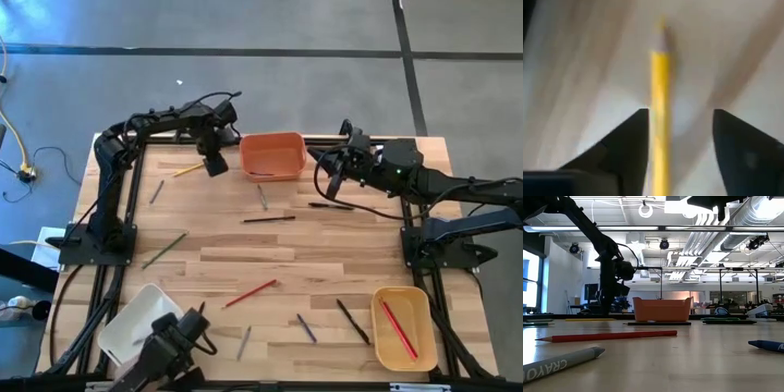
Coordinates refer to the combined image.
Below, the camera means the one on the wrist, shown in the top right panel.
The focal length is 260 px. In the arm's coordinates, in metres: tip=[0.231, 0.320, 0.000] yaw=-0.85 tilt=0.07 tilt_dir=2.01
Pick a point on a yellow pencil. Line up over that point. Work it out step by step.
Yellow pencil: at (660, 83)
Spot straight below the gripper: (685, 112)
Gap right in the image ≈ -0.010 m
Gap up in the image ≈ 0.014 m
Image right, in the arm's axes = (cos(yaw), sin(yaw)) = (cos(-0.85), sin(-0.85)) = (0.660, -0.751)
Image up, in the arm's axes = (-sin(yaw), cos(yaw)) = (0.751, 0.660)
Move = gap right * image right + gap up * image up = -0.010 * (0.660, -0.751) + 0.014 * (0.751, 0.660) = (0.004, 0.017) m
Goal = tip + move = (0.231, 0.320) + (0.004, 0.017) = (0.235, 0.337) m
Length of the move = sqrt(0.004^2 + 0.017^2) = 0.017 m
Lined up before the move (within 0.02 m)? 0.017 < 0.02, so yes
